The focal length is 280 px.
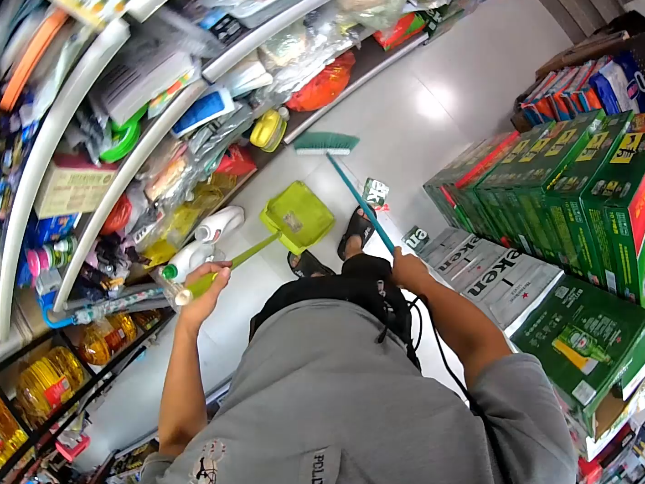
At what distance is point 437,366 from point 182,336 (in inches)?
16.31

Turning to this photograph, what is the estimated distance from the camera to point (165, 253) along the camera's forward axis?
1.125 meters

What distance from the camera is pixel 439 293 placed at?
0.466 metres

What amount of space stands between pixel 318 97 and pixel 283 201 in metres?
0.492

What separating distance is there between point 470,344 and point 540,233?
18.01 inches

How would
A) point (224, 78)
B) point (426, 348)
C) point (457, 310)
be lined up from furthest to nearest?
point (224, 78) → point (426, 348) → point (457, 310)

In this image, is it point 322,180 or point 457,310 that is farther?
point 322,180

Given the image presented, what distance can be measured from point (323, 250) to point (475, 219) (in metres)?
0.696

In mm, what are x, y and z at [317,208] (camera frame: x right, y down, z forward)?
(-25, -151, 1275)

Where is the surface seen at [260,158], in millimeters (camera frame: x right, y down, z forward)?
(-268, -361, 1175)

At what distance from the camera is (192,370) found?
0.399m

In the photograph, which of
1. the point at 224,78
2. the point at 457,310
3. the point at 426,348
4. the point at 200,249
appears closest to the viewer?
the point at 457,310

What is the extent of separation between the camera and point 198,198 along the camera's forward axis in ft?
3.299

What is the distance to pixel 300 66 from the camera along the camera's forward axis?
2.180 ft

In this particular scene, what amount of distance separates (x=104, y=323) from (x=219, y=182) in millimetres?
705

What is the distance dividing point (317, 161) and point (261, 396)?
1126mm

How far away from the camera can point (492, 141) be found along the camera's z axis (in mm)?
1004

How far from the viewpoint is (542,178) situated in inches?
18.69

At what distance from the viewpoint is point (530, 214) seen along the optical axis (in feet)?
1.919

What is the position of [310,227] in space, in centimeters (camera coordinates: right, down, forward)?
(-5.3, -6.4, 127.8)

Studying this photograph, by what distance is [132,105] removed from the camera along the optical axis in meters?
0.410

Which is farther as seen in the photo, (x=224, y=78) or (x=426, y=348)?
(x=224, y=78)
